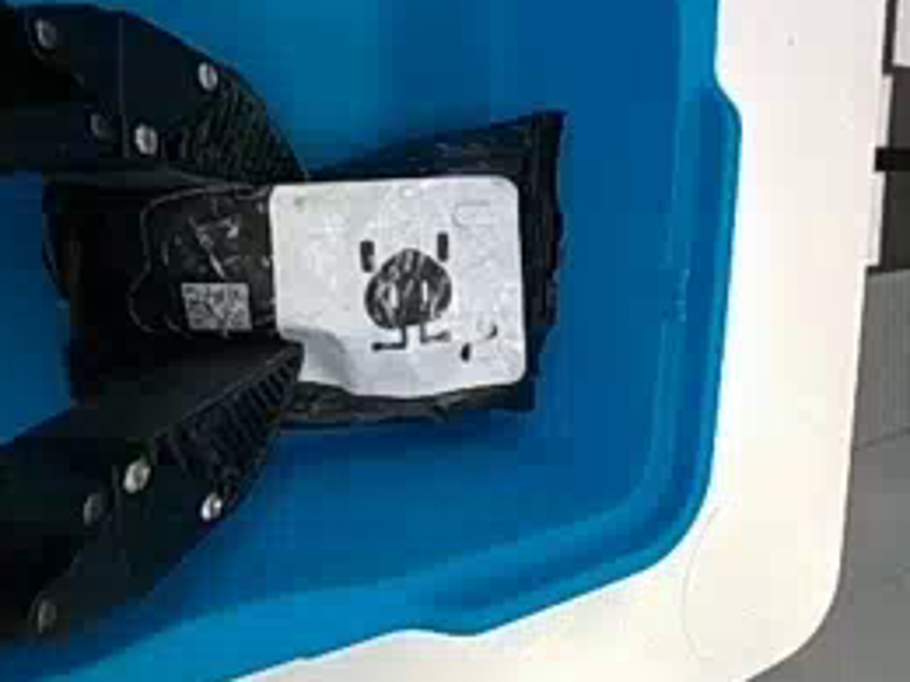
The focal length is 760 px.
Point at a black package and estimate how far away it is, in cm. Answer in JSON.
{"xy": [358, 264], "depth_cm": 18.0}
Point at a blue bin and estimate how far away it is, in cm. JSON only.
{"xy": [421, 8], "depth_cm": 22.3}
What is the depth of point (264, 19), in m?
0.20
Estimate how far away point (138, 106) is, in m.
0.13
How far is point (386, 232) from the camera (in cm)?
18.2
